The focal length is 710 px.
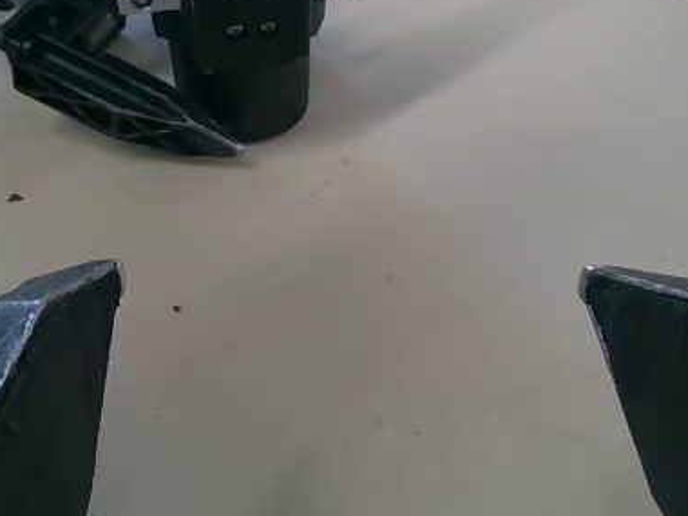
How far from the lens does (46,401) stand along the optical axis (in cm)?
7.3

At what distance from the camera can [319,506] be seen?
16.4 cm

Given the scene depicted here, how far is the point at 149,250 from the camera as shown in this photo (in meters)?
0.207

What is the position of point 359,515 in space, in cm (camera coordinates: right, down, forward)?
(0.3, 5.7, 16.3)

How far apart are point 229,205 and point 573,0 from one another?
0.574 feet

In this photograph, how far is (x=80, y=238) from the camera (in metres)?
0.209

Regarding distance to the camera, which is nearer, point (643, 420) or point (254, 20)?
point (643, 420)

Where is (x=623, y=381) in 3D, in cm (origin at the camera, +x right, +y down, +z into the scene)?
(3.8, 1.7, 9.9)

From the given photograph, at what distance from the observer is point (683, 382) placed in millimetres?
85

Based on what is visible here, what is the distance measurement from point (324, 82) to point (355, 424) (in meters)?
0.132

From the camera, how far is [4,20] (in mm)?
208

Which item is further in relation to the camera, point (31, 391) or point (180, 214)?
point (180, 214)

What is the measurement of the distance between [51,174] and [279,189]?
0.075 metres

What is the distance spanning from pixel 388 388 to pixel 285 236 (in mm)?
57

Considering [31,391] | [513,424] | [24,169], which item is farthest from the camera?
[24,169]

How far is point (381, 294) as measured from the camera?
0.655ft

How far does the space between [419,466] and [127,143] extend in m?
0.141

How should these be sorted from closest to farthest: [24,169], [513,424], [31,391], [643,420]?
[31,391] < [643,420] < [513,424] < [24,169]

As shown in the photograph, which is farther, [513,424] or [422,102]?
[422,102]

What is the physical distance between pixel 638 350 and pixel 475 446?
0.086m

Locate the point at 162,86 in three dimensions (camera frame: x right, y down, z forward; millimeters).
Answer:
(-60, -57, 225)

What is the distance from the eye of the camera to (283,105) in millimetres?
232

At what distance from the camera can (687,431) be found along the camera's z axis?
0.085 meters
